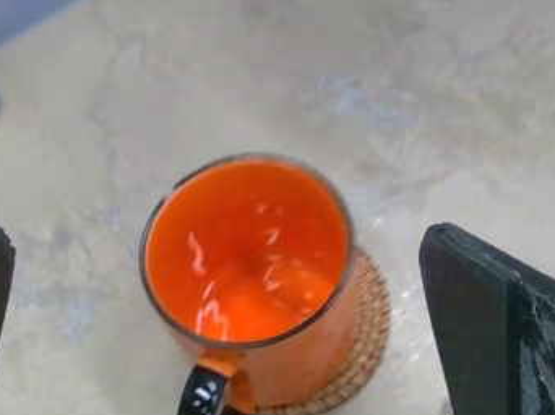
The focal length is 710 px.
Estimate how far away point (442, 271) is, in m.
0.13
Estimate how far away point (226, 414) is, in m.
0.27
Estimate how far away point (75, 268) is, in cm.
40.0
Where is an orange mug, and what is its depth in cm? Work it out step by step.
Pixel: (247, 247)
Edge pixels: (226, 157), (281, 404)
Span in pixels = √((281 − 226)² + (404 − 157)²) = 253 px
Real span ≈ 11.6 cm
Depth = focal length × real span ÷ span in pixels = 710 × 11.6 ÷ 253 = 32.6 cm
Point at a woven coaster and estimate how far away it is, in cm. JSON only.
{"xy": [375, 308], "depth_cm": 35.6}
